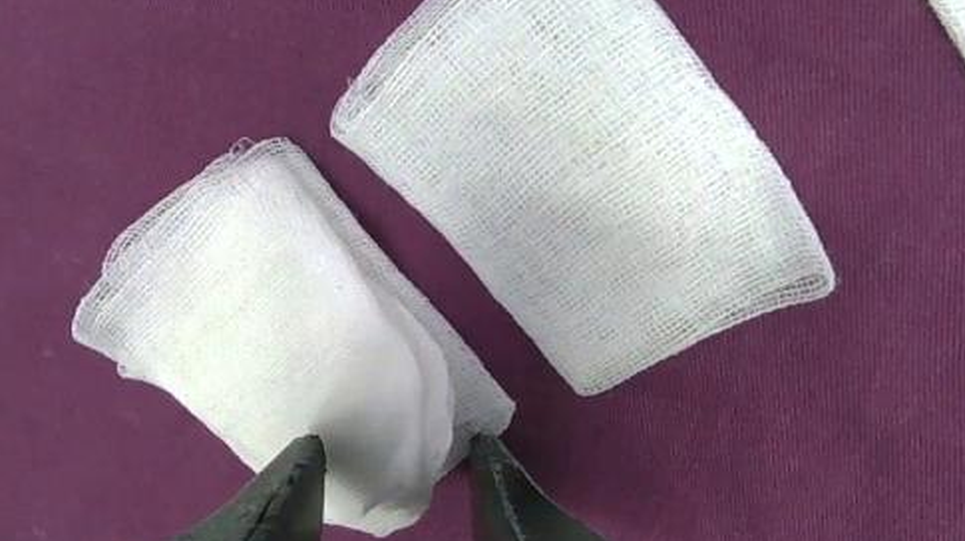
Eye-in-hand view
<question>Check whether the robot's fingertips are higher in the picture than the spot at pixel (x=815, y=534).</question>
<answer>yes</answer>
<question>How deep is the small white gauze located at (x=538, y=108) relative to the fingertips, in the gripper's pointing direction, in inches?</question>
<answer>0.9</answer>
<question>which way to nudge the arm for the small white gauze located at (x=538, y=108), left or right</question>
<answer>right</answer>
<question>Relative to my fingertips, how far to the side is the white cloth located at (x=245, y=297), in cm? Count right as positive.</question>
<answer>-2.6</answer>
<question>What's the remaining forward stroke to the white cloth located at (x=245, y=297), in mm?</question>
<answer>12</answer>
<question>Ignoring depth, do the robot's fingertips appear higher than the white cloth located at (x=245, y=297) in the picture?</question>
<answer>no</answer>
